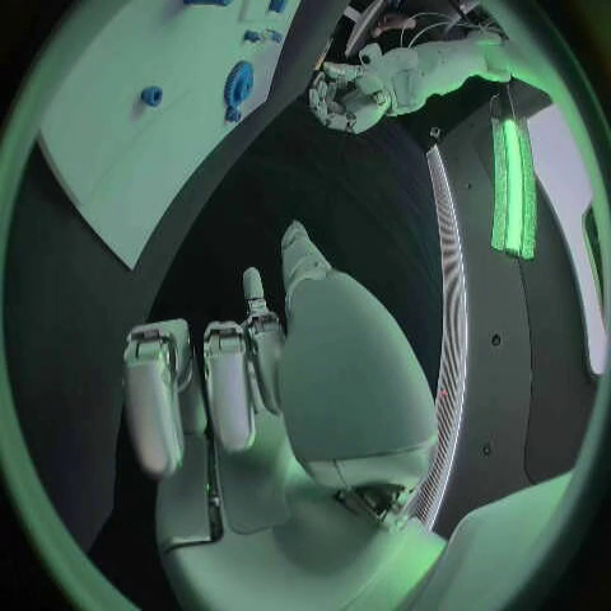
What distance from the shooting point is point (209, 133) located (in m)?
0.186
